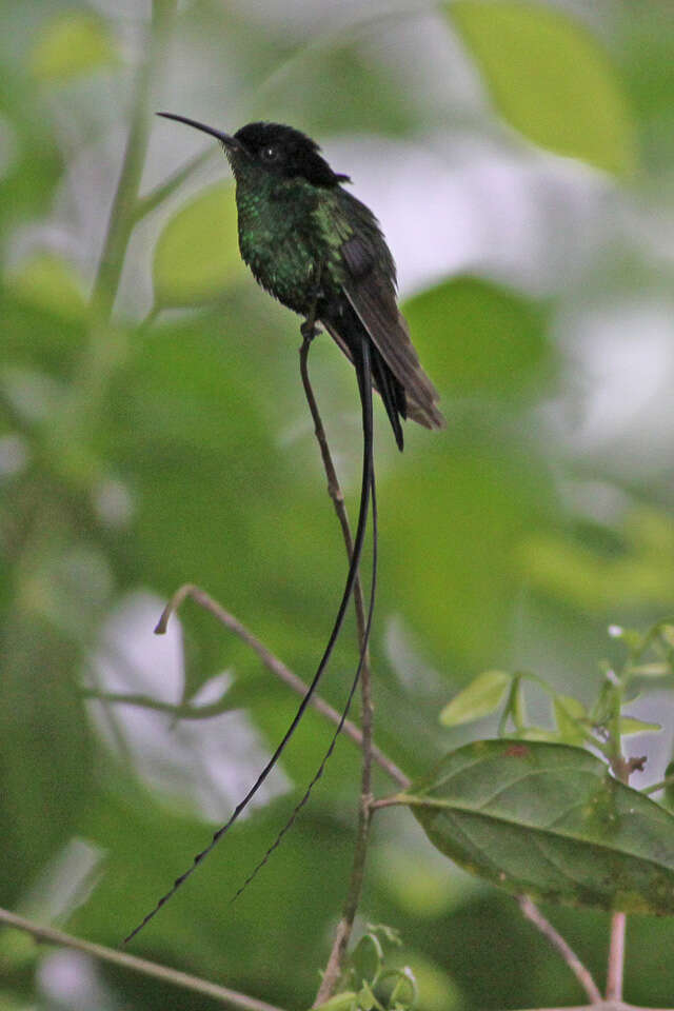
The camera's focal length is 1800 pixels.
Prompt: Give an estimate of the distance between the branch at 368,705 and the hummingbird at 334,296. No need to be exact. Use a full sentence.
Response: The Euclidean distance from the branch at 368,705 to the hummingbird at 334,296 measures 109 mm.

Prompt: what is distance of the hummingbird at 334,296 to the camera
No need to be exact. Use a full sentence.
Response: The distance between the lens and the hummingbird at 334,296 is 478 mm.

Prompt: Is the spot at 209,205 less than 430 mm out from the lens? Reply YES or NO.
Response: NO

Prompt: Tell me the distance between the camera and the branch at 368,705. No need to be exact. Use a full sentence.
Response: The distance from the camera to the branch at 368,705 is 449 mm.

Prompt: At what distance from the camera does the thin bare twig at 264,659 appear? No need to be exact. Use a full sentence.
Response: Measured from the camera, the thin bare twig at 264,659 is 516 mm away.

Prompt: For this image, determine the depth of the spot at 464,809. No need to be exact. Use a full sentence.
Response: Relative to the camera, the spot at 464,809 sits at a depth of 492 mm.

